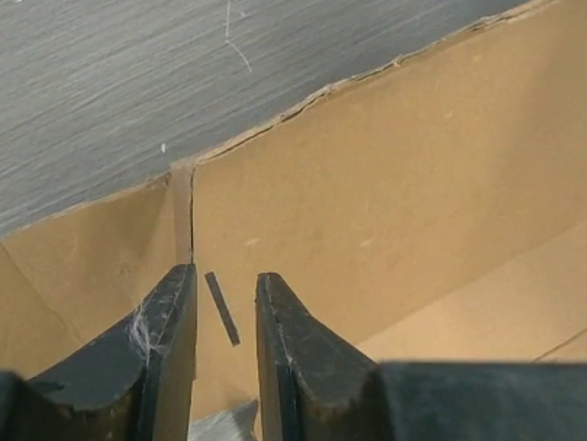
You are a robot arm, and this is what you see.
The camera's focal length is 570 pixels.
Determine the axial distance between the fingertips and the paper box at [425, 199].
Along the tool axis, the paper box at [425, 199] sits beyond the tool tip by 9.7cm.
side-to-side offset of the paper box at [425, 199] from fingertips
The lateral shift required before the jaws line up with the paper box at [425, 199] is 9.8cm right.
